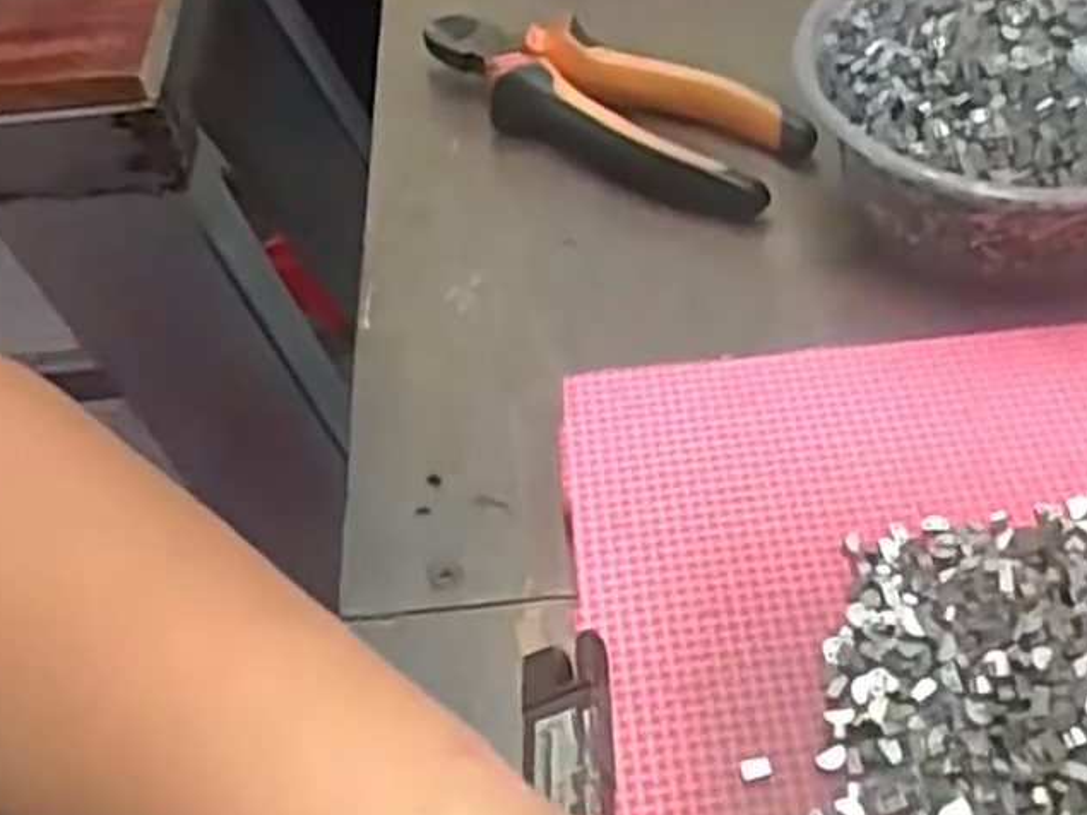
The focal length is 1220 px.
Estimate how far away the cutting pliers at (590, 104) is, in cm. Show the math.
Edge pixels: (426, 25), (803, 164)
Real size across the line of sight ≈ 14.4 cm
Size in pixels = √((803 − 426)² + (164 − 25)²) = 402 px
Depth = focal length × real size / size in pixels = 1220 × 14.4 / 402 = 43.7 cm
